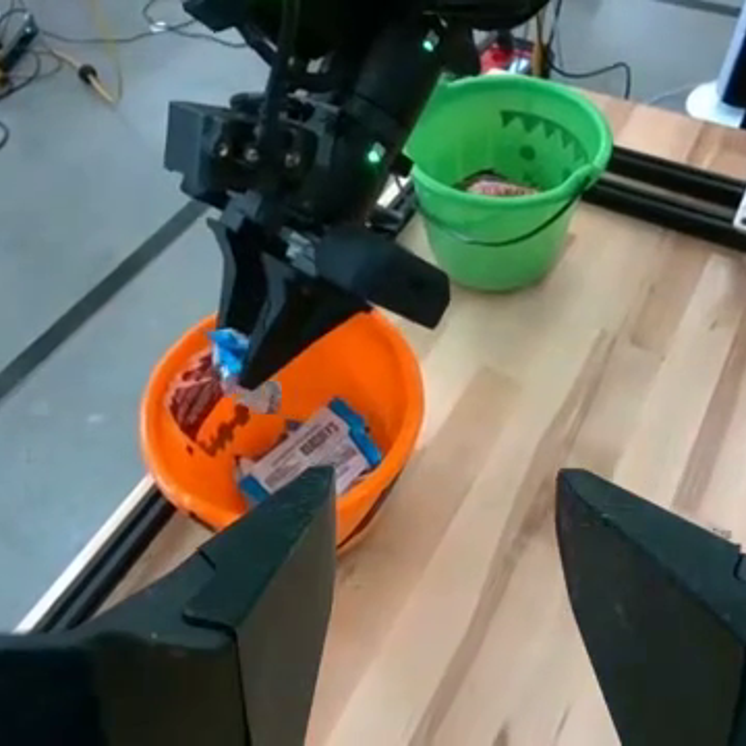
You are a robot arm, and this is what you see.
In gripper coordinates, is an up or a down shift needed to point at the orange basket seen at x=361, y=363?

down

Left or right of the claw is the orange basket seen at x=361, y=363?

left

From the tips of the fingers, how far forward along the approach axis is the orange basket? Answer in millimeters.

about 343 mm

